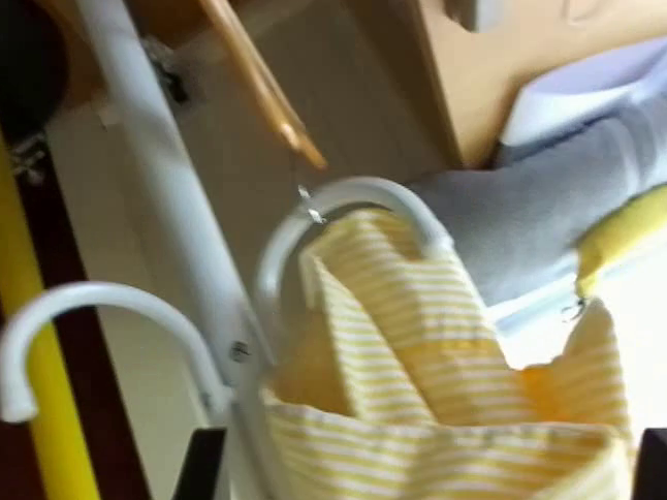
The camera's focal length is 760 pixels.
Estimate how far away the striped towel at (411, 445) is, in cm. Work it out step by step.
Physical size ≈ 16.2 cm
Endpoints: (289, 474), (624, 396)
Apparent size = √((624 - 289)² + (474 - 396)²) = 344 px
Depth = focal length · physical size / apparent size = 760 · 16.2 / 344 = 35.8 cm
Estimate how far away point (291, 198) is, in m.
1.291
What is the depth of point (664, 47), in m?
0.754
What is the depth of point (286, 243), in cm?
47.8
